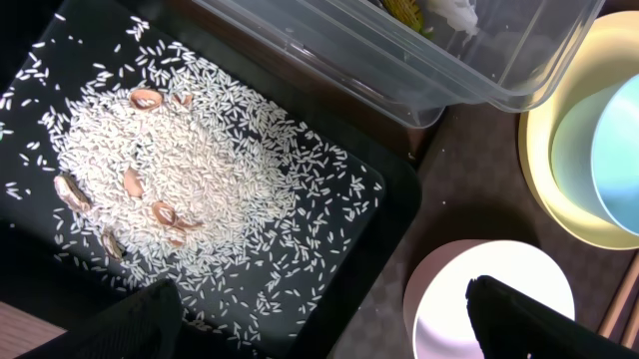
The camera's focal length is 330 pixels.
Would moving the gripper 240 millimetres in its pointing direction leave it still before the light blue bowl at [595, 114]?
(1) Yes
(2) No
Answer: 2
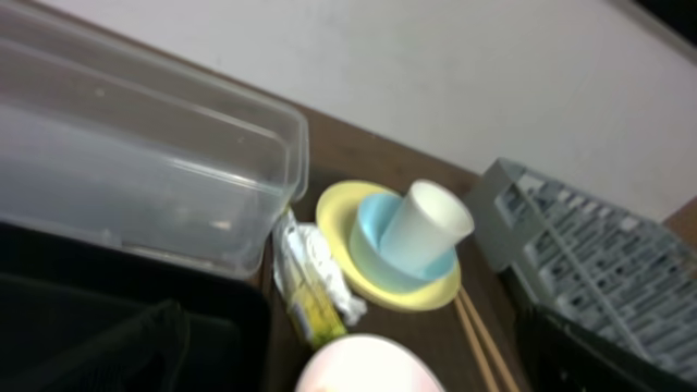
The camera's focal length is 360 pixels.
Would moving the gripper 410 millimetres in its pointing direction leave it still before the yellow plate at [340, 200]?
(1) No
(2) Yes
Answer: 1
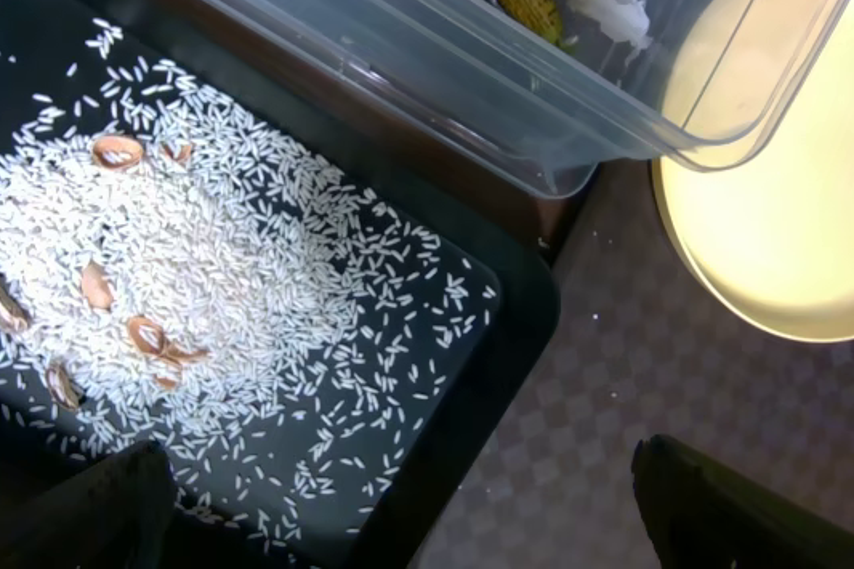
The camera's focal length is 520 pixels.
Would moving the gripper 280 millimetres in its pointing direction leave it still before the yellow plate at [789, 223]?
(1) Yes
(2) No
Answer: 2
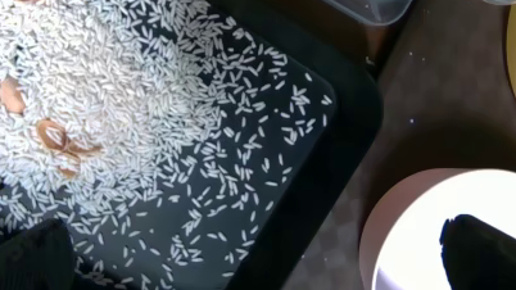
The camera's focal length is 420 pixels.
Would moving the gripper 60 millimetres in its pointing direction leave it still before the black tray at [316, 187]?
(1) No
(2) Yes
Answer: 2
